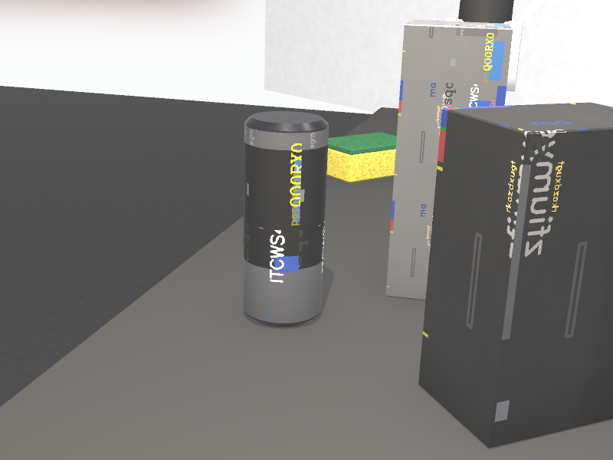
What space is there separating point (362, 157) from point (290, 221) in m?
0.41

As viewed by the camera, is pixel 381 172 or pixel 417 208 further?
pixel 381 172

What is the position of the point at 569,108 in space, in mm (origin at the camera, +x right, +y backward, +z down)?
(136, -402, -63)

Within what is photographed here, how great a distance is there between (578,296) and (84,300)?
1871 millimetres

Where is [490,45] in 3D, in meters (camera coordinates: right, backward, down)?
(0.117, -0.495, -0.118)

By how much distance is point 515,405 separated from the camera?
14.90 inches

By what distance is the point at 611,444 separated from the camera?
388 millimetres

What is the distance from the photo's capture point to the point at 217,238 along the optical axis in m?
0.67

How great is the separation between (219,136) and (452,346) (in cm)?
395.9

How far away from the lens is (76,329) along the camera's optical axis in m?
1.92

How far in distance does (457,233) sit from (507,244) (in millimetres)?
40

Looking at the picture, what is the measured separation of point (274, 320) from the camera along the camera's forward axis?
1.642ft

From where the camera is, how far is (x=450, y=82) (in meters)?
0.51

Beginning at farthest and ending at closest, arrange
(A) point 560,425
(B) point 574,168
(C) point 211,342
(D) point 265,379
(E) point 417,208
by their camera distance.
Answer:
(E) point 417,208, (C) point 211,342, (D) point 265,379, (A) point 560,425, (B) point 574,168

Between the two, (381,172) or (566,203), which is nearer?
(566,203)

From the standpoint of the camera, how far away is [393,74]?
5056 millimetres

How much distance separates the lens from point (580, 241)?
0.36 meters

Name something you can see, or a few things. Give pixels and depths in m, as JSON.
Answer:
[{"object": "sponge", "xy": [362, 156], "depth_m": 0.870}, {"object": "can", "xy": [284, 216], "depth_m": 0.478}]
